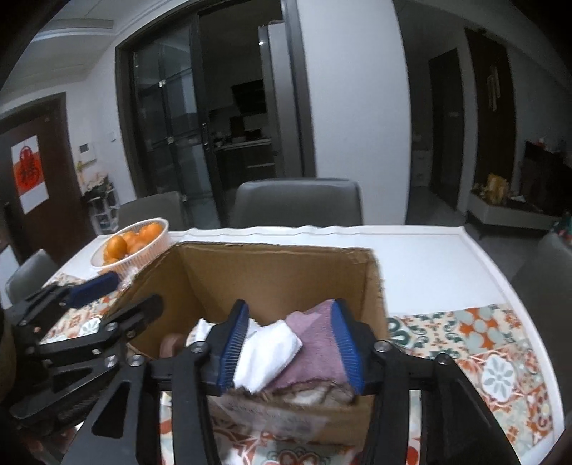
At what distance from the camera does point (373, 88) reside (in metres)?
0.94

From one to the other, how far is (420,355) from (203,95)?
170.8 cm

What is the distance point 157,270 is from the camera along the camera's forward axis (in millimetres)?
220

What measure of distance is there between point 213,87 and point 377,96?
303.8 centimetres

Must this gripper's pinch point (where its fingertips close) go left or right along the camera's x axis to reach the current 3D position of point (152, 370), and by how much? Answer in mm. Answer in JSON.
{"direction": "left", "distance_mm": 56}

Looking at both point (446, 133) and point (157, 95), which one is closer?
point (157, 95)

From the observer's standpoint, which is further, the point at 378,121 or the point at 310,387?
the point at 378,121

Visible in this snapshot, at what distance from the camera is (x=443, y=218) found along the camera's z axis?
6.738ft

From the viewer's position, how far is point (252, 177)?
3.29 m

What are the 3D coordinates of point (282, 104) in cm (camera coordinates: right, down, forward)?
(-4.3, -93.1, 123.9)

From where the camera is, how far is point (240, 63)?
2481 mm

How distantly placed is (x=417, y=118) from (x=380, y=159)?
92.29 inches

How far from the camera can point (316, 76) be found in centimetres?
96.6

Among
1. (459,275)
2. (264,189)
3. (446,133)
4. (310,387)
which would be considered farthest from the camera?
(446,133)

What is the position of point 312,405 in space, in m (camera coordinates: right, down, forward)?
(0.011, 0.076, 0.085)

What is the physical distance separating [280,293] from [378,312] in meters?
0.13

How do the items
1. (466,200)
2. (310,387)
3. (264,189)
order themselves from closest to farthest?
(310,387)
(264,189)
(466,200)

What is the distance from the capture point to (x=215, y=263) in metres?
0.25

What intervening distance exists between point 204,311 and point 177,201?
0.52 metres

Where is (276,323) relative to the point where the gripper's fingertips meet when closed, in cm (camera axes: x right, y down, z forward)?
(-1.3, 3.6, 6.9)

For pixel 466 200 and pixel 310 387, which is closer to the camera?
pixel 310 387

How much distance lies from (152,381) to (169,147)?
72.48 inches

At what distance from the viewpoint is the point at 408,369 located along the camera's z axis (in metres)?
0.07

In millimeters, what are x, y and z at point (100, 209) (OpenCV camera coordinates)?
(-1763, -350, 1483)

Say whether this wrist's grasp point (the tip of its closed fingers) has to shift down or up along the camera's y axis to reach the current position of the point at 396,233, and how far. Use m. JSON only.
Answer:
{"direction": "up", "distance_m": 0.069}

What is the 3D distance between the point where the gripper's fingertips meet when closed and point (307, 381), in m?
0.07

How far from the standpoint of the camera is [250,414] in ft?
0.38
